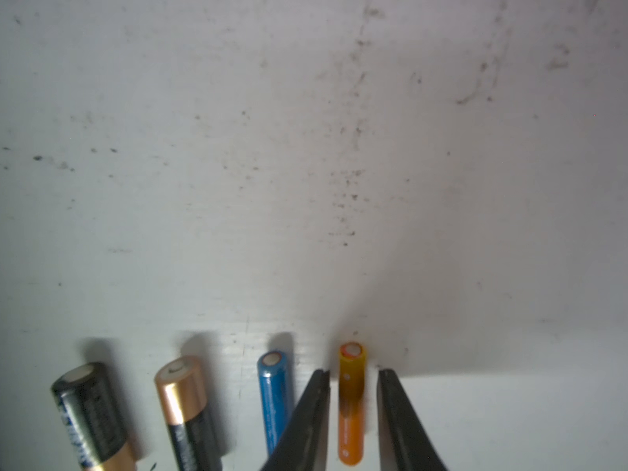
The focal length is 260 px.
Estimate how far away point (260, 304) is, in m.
0.095
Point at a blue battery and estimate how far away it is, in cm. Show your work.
Pixel: (272, 364)
Edge pixels: (261, 404), (290, 400)
Size in the image = sqrt((290 - 261)**2 + (404 - 400)**2) = 29 px
True size ~ 1.0 cm
Depth = focal length * true size / size in the image = 260 * 1.0 / 29 = 9.0 cm
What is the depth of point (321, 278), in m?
0.093
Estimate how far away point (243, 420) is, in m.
0.107
